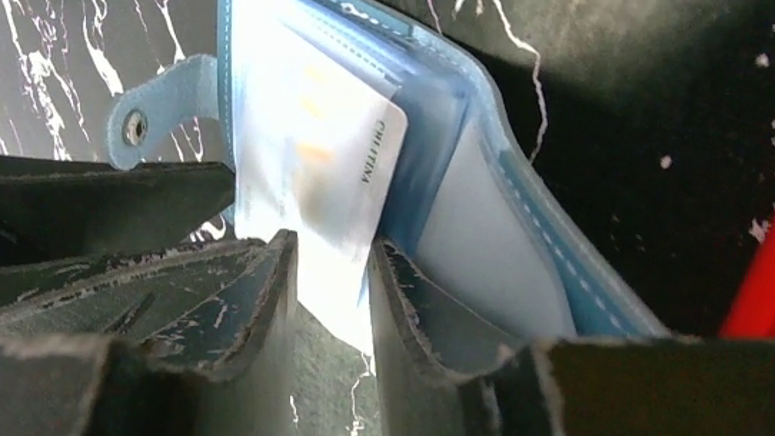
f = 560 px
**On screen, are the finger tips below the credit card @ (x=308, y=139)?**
Yep.

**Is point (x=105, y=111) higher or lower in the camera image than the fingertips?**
Point (x=105, y=111) is higher in the camera image.

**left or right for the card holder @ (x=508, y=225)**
For the card holder @ (x=508, y=225), it's right.

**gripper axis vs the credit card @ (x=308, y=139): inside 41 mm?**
yep

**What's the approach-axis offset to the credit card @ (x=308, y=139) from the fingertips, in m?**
Roughly 0.016 m ahead of the tips.

